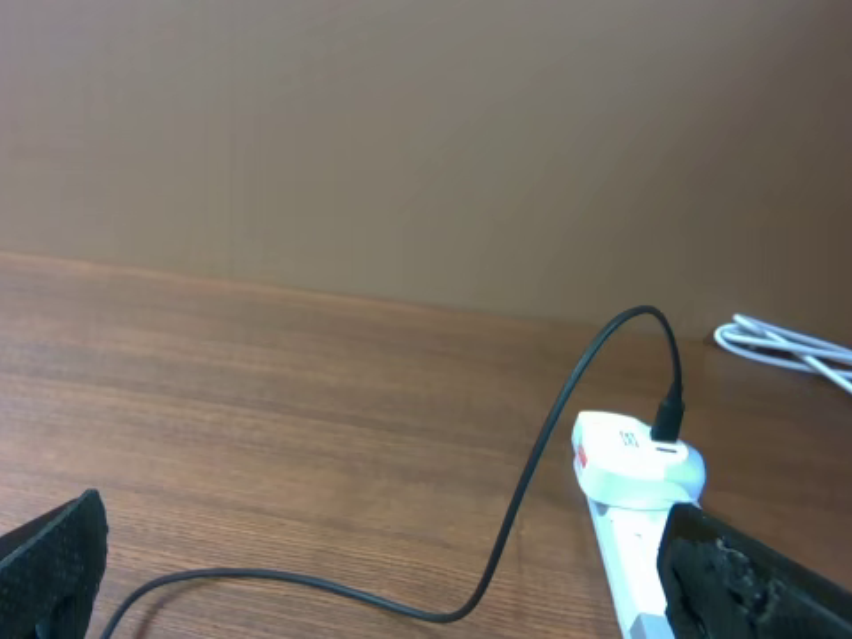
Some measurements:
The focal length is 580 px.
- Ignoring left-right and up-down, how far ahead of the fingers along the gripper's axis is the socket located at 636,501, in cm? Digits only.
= 18.5
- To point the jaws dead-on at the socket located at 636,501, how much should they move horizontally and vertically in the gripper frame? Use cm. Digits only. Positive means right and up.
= (14.3, -16.2)
